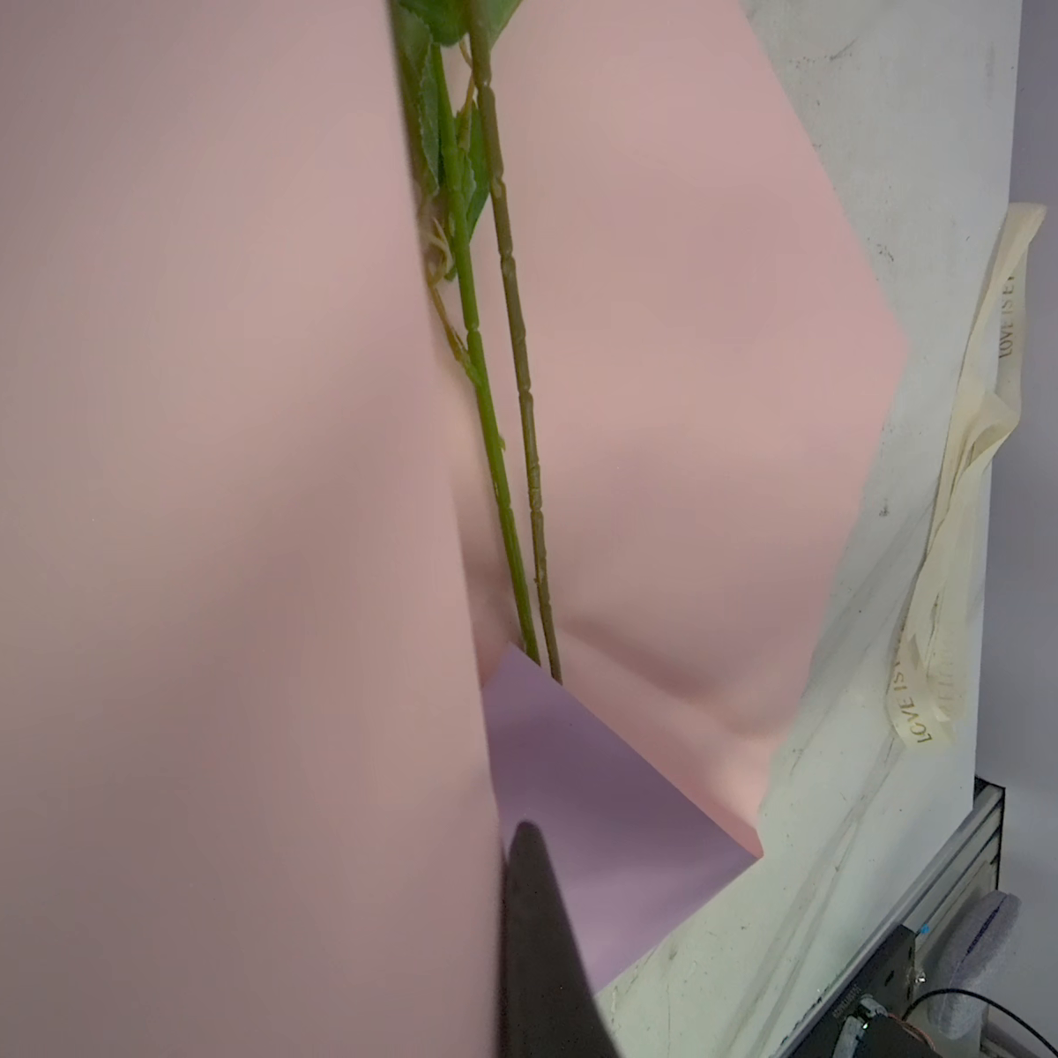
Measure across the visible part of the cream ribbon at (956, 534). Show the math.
Physical span ≈ 38.5 cm
Endpoints: (919, 745), (1016, 202)
Span in the image = √((1016 − 919)² + (745 − 202)²) = 552 px
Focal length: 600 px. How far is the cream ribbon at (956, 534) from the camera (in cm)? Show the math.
Distance = focal length × physical span ÷ span in the image = 600 × 38.5 ÷ 552 = 41.8 cm
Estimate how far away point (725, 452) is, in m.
0.28
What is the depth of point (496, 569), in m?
0.21
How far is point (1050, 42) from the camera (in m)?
0.46
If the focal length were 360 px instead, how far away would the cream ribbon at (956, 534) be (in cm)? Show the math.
Distance = focal length × physical span ÷ span in the image = 360 × 38.5 ÷ 552 = 25.1 cm
